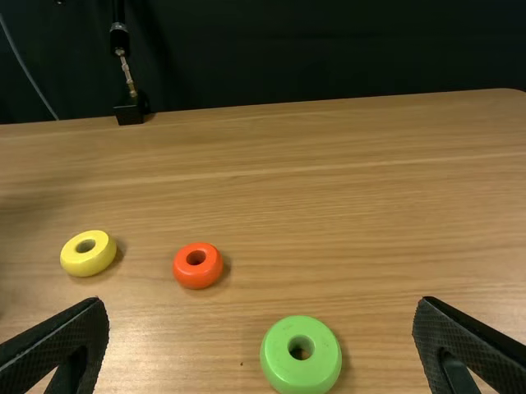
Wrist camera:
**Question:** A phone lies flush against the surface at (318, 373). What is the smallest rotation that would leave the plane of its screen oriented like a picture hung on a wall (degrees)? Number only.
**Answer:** 88

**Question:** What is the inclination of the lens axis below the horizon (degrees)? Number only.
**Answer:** 37

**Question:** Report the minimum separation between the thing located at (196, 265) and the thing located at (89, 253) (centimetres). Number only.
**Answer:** 7

